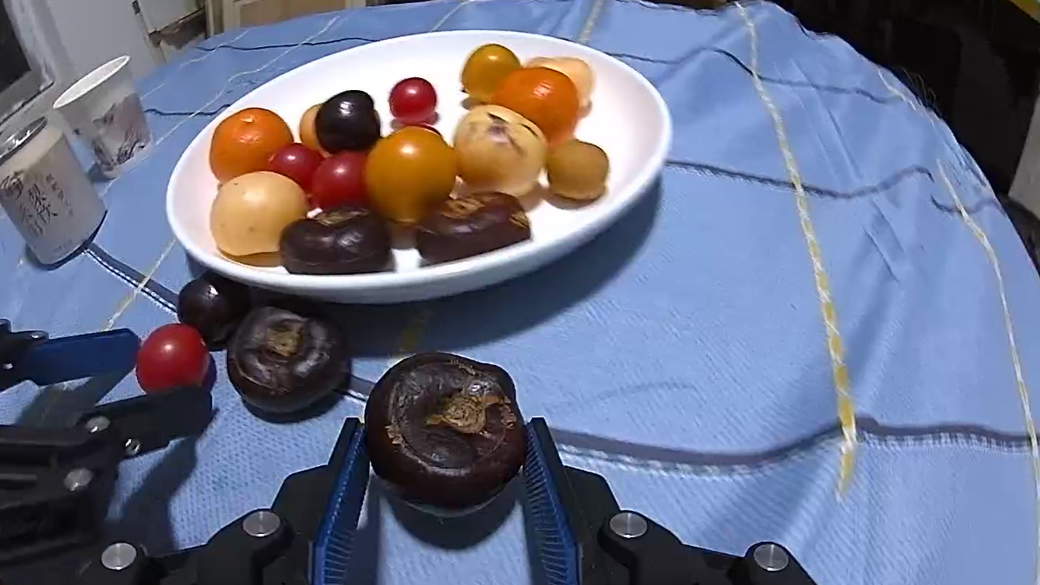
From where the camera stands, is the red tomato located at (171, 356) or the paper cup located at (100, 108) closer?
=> The red tomato.
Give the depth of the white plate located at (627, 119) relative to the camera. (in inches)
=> 8.9 in.
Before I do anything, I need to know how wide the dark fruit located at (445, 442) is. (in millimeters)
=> 37 mm.
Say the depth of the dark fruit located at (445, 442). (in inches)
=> 4.3 in.
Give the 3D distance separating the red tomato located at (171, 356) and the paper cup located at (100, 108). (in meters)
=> 0.262 m.
